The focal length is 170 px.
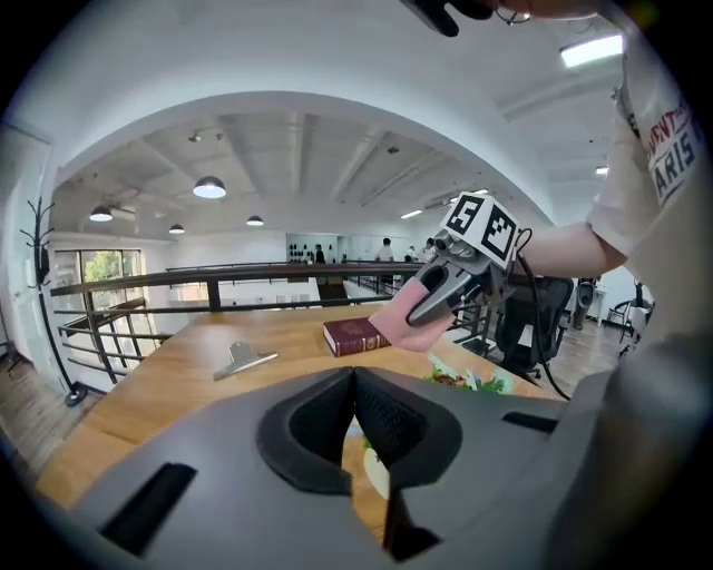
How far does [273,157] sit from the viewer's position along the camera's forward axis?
3.12 m

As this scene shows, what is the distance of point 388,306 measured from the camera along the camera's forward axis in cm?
23.1

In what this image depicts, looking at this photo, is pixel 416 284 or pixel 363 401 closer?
pixel 363 401

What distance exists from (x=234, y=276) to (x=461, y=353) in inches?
41.84

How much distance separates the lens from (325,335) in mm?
528

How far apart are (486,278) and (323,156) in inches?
173.94

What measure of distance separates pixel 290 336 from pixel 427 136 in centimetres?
172.9

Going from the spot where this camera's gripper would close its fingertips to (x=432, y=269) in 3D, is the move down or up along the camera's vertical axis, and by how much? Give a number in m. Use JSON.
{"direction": "up", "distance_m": 0.077}

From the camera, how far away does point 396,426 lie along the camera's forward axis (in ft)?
0.21

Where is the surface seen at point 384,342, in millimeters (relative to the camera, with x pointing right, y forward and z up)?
(99, 487, -170)

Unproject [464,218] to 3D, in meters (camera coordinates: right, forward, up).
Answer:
(0.137, 0.176, 0.083)

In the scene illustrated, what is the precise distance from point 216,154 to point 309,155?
80.66 inches

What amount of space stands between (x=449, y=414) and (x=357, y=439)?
0.25 meters

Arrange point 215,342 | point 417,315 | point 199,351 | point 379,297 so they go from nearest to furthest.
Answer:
1. point 417,315
2. point 199,351
3. point 215,342
4. point 379,297

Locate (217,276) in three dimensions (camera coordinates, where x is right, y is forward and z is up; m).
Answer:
(-0.727, 0.770, 0.052)

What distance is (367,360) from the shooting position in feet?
1.39

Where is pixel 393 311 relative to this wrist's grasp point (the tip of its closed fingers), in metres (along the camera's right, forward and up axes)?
(0.050, 0.117, 0.019)

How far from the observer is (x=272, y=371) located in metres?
0.36

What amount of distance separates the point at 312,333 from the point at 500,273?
1.816ft

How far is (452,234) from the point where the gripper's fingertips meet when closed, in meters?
0.19

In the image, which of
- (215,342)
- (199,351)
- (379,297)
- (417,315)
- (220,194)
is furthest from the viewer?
(220,194)

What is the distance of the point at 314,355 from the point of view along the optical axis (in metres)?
0.44

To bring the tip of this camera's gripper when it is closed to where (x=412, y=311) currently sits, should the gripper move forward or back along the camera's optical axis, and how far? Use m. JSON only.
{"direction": "forward", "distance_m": 0.110}

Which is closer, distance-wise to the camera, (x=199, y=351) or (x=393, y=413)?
(x=393, y=413)

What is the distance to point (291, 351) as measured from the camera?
0.46 metres

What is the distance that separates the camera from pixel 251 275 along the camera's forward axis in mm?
826
